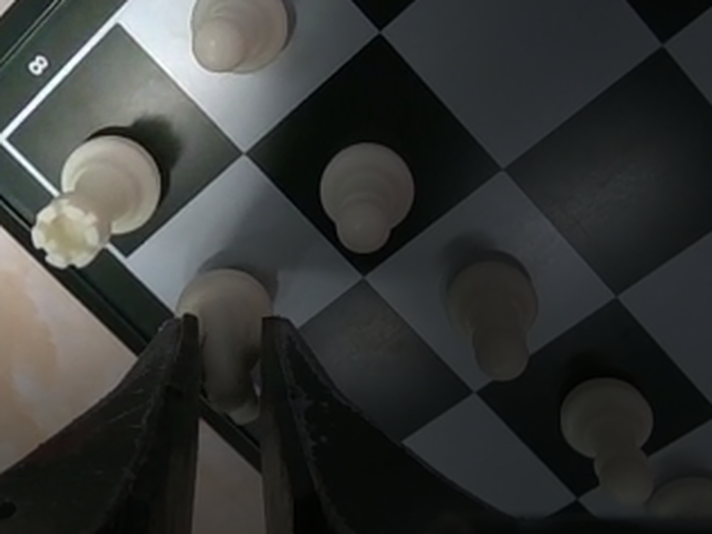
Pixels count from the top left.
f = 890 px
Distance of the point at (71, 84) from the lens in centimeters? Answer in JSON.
{"result_cm": 15.1}

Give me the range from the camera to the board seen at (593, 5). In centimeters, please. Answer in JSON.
{"result_cm": 14.3}

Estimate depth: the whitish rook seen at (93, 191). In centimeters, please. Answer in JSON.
{"result_cm": 14.5}

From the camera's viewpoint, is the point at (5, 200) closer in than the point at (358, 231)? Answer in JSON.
{"result": false}

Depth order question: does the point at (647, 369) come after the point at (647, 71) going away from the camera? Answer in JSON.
{"result": true}

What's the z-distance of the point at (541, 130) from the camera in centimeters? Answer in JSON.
{"result_cm": 15.1}

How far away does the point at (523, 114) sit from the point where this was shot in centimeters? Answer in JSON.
{"result_cm": 15.0}

